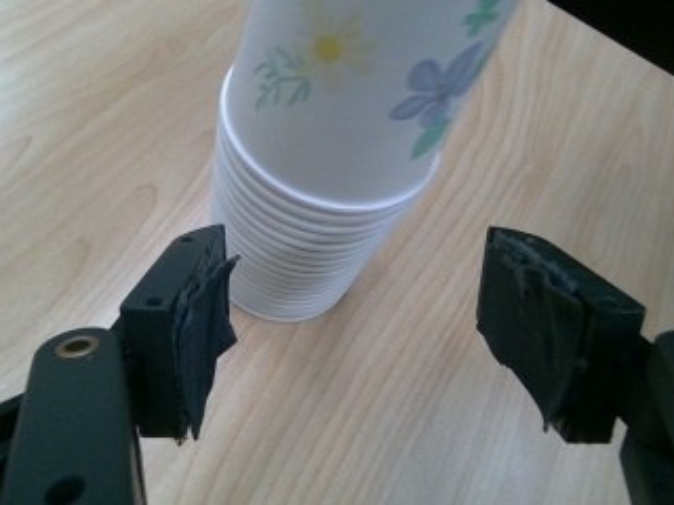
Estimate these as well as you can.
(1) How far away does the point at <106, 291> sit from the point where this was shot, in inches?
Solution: I'd estimate 7.6in.
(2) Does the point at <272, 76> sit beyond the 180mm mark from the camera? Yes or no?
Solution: no
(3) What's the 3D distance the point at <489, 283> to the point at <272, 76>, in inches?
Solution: approx 2.7in
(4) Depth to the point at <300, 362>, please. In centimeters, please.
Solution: Looks like 20.3cm.
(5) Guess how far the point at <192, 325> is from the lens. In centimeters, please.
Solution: Roughly 7.8cm.
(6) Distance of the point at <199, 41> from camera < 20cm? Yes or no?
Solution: no
